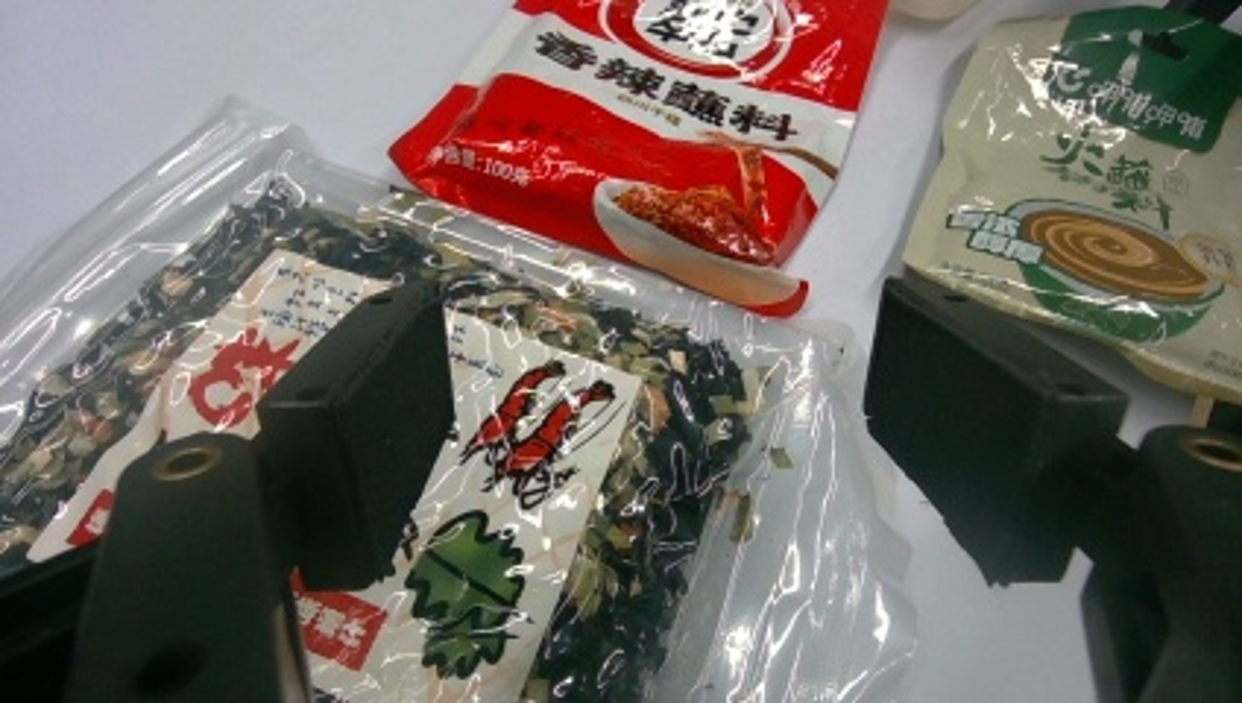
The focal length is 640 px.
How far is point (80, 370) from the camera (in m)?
0.170
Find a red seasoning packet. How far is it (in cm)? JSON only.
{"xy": [640, 124], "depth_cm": 23.7}
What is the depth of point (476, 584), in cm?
14.8
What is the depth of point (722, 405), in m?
0.184
